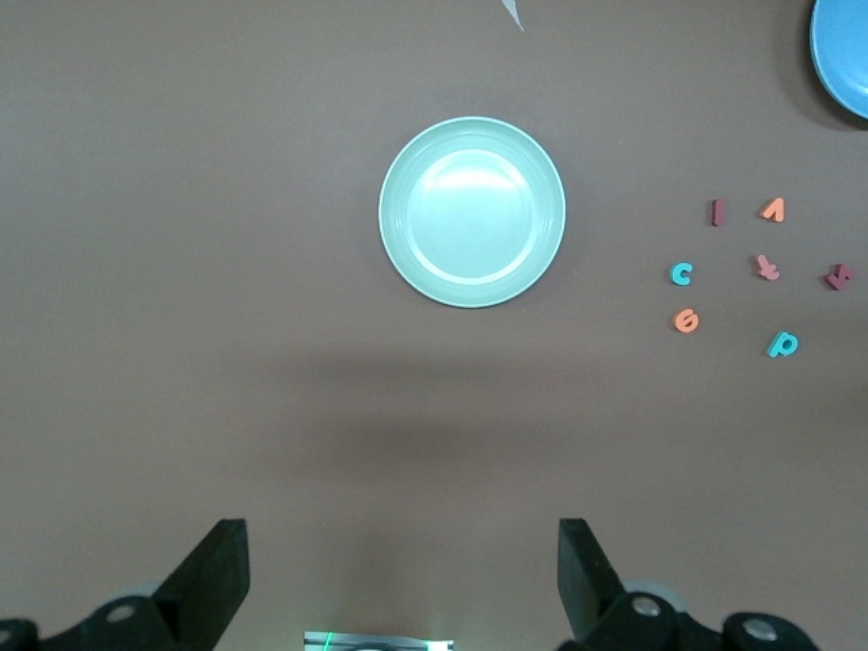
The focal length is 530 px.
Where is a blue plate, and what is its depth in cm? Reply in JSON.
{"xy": [471, 197], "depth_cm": 56.7}
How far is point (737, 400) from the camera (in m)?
0.617
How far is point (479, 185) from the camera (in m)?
0.565
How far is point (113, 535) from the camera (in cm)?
65.5
